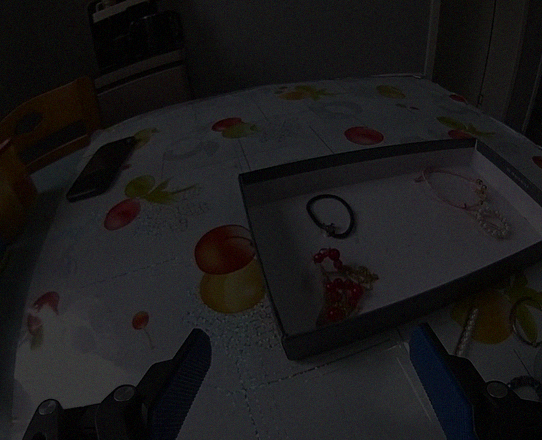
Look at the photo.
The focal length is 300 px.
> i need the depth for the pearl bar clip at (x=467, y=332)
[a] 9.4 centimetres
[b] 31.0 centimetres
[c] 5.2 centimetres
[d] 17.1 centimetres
d
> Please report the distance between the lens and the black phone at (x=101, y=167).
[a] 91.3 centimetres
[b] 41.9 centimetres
b
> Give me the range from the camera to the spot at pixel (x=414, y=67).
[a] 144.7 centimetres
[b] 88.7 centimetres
a
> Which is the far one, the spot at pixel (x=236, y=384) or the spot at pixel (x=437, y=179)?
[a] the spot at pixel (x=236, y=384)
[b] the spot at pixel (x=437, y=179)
b
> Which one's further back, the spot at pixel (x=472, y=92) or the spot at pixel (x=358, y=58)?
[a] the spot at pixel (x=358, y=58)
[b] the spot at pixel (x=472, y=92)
b
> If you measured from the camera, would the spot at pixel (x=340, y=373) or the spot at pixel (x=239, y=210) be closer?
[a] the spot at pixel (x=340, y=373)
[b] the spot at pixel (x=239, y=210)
a
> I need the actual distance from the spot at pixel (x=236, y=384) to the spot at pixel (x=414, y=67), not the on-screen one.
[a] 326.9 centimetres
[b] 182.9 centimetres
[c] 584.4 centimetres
b
